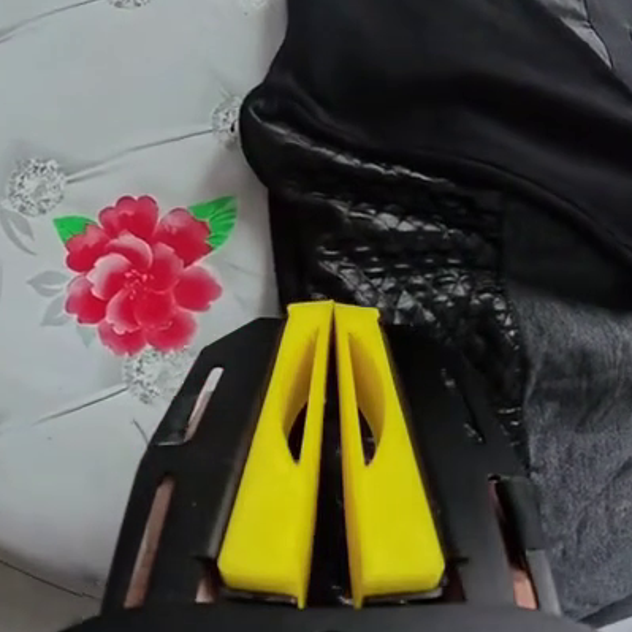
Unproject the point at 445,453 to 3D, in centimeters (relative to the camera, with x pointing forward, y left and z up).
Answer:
(7.9, -2.4, -2.6)

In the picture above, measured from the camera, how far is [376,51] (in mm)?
192

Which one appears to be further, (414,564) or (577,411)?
(577,411)

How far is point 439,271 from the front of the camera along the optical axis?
0.203 m

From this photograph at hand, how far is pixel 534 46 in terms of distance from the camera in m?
0.205

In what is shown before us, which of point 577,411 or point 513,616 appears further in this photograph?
point 577,411

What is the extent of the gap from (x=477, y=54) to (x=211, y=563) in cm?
24.1

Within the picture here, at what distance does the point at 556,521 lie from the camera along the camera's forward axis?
0.667 feet

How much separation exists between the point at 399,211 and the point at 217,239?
0.084 metres

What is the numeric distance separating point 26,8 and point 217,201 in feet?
0.556

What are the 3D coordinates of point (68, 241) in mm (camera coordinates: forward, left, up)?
(187, 114, 34)

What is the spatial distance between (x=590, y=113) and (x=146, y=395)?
0.890 ft

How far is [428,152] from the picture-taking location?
0.193 m

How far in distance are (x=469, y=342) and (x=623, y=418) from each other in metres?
0.106

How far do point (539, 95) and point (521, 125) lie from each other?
0.022 meters

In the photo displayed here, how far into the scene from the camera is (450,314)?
0.204 m

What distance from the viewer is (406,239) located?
0.200 m

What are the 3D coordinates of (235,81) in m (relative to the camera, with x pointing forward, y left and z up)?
(0.203, 0.041, 0.116)

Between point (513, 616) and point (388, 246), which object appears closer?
point (513, 616)

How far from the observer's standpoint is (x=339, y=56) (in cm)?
19.1

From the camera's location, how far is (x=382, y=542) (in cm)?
6.6
